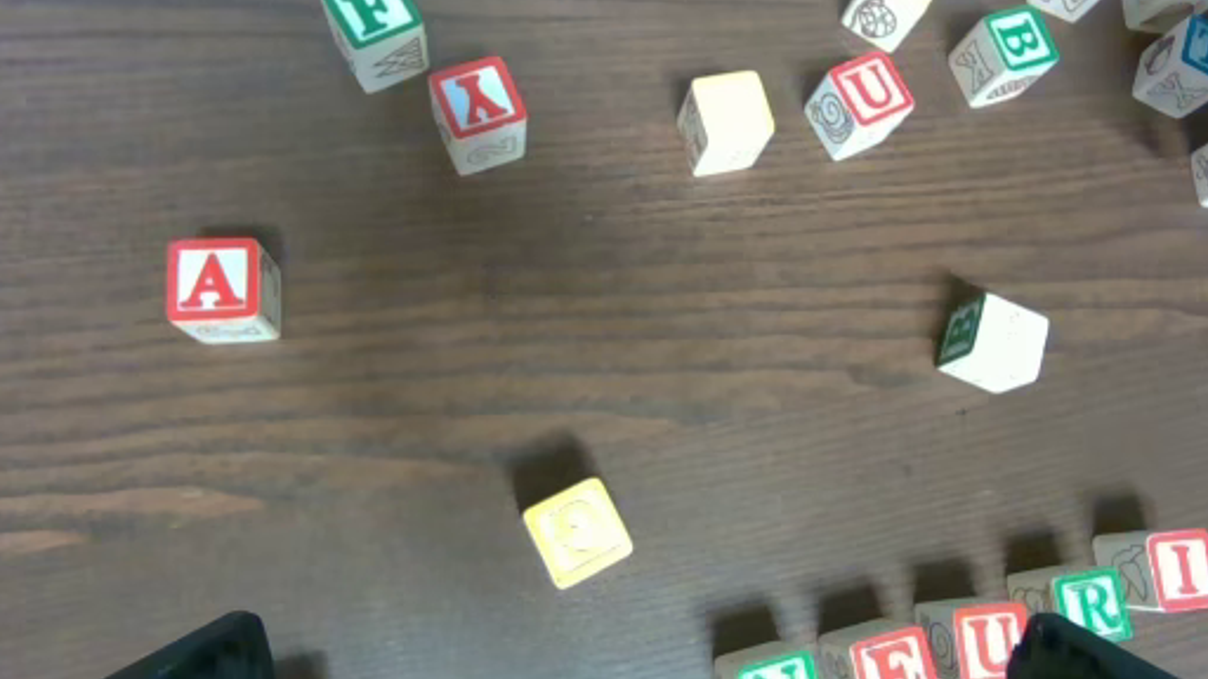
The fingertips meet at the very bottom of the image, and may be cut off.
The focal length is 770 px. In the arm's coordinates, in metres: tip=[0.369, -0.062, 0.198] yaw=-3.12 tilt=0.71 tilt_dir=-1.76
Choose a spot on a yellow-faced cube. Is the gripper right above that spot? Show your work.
Yellow-faced cube: pixel (579, 536)
Going straight down, the gripper lands at: (534, 601)
Offset right in the image ~ 0.013 m
Offset up in the image ~ 0.024 m
Image right, in the arm's axes = (cos(yaw), sin(yaw)) = (cos(-3.12), sin(-3.12)) = (-1.000, -0.022)
Image up, in the arm's axes = (-sin(yaw), cos(yaw)) = (0.022, -1.000)
Move = offset right * image right + offset up * image up = 0.013 * (-1.000, -0.022) + 0.024 * (0.022, -1.000) = (-0.012, -0.024) m
New position = tip + move = (0.369, -0.062) + (-0.012, -0.024) = (0.357, -0.086) m
Length of the move = sqrt((-0.012)**2 + (-0.024)**2) = 0.027 m
Lined up (within 0.02 m)? 0.027 >= 0.02, so no
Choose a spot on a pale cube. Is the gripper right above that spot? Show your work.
Pale cube: pixel (857, 107)
Going straight down, the gripper lands at: (534, 601)
Offset right in the image ~ 0.125 m
Offset up in the image ~ 0.204 m
Image right, in the arm's axes = (cos(yaw), sin(yaw)) = (cos(-3.12), sin(-3.12)) = (-1.000, -0.022)
Image up, in the arm's axes = (-sin(yaw), cos(yaw)) = (0.022, -1.000)
Move = offset right * image right + offset up * image up = 0.125 * (-1.000, -0.022) + 0.204 * (0.022, -1.000) = (-0.121, -0.207) m
New position = tip + move = (0.369, -0.062) + (-0.121, -0.207) = (0.248, -0.269) m
Length of the move = sqrt((-0.121)**2 + (-0.207)**2) = 0.240 m
Lined up (within 0.02 m)? 0.240 >= 0.02, so no
